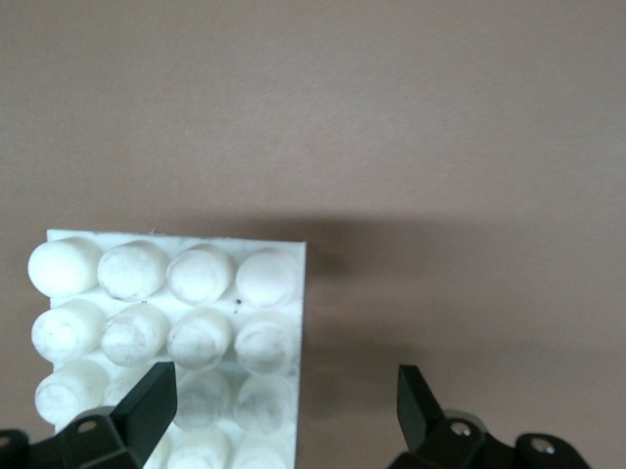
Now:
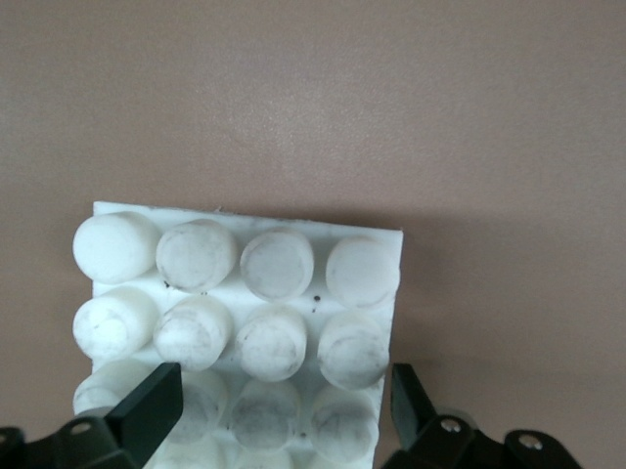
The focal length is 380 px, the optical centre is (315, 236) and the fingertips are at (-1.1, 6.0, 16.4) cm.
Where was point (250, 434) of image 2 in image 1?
[183, 416]
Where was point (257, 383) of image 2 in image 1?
[188, 374]
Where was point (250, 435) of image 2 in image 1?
[183, 417]
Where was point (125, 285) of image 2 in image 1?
[77, 298]
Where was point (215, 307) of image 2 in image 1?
[151, 312]
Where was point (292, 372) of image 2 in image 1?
[214, 363]
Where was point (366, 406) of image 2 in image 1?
[276, 388]
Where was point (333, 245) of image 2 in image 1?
[245, 257]
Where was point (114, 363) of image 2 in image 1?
[68, 364]
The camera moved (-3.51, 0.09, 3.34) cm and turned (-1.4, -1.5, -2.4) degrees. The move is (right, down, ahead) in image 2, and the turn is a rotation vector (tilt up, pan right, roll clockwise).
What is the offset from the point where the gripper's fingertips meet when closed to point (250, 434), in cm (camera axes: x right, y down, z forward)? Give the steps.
Match in image 1: (183, 416)
Lens distortion: small
With the camera's turn undone = (183, 416) rotated by (1.4, 1.5, 2.4) degrees = (188, 398)
Shift in x = 188 - 250 = -62 px
Pixels from centre = 188 - 315 = -127 px
Depth = (focal length · move right - pixels from centre · move ahead) / shift = (380 · (-3.51) - (-127) · 3.34) / (-62) = (-1333.8 - (-424.18)) / (-62) = -909.62 / (-62) = 14.7 cm
Right of the camera = (x - centre x) · depth / focal length = (250 - 315) · 14.7 / 380 = -2.5 cm
Down from the camera = (y - centre y) · depth / focal length = (434 - 236) · 14.7 / 380 = 7.7 cm
From the fingertips = (right, down, depth) - fingertips = (-2.5, 7.7, 14.7) - (-1.1, 6.0, 16.4) = (-1.4, 1.7, -1.7) cm
Between the fingers? maybe
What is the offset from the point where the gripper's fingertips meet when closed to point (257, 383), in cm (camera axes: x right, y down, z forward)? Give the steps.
Match in image 1: (188, 374)
Lens distortion: small
With the camera's turn undone = (188, 374) rotated by (1.4, 1.5, 2.4) degrees = (195, 357)
Shift in x = 195 - 257 = -62 px
Pixels from centre = 195 - 315 = -120 px
Depth = (focal length · move right - pixels from centre · move ahead) / shift = (380 · (-3.51) - (-120) · 3.34) / (-62) = (-1333.8 - (-400.8)) / (-62) = -933 / (-62) = 15.0 cm
Right of the camera = (x - centre x) · depth / focal length = (257 - 315) · 15.0 / 380 = -2.3 cm
Down from the camera = (y - centre y) · depth / focal length = (383 - 236) · 15.0 / 380 = 5.8 cm
From the fingertips = (right, down, depth) - fingertips = (-2.3, 5.8, 15.0) - (-1.1, 6.0, 16.4) = (-1.2, -0.2, -1.4) cm
Between the fingers? yes
